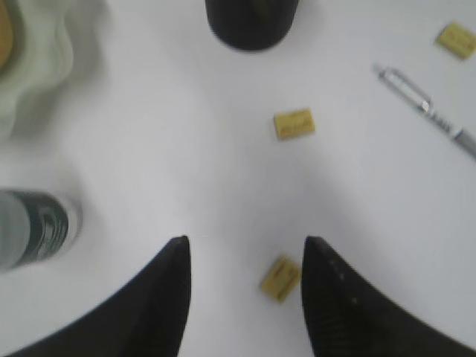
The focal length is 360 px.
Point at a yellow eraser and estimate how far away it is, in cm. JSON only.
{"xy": [280, 278], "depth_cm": 29.1}
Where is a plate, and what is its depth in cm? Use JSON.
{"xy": [38, 68], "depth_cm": 30.6}
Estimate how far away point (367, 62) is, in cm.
32.0
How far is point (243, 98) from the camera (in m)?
0.32
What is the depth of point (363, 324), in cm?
7.1
